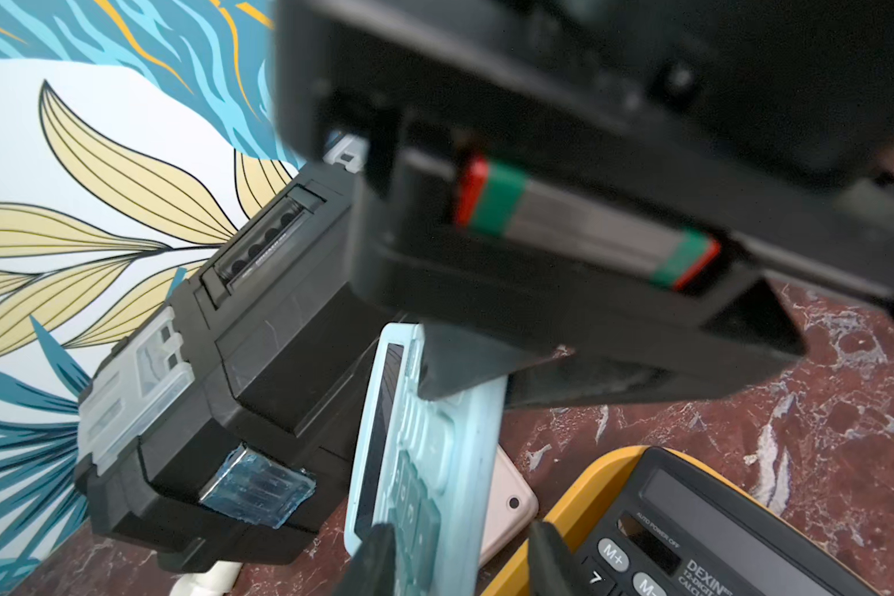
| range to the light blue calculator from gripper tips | 0.012 m |
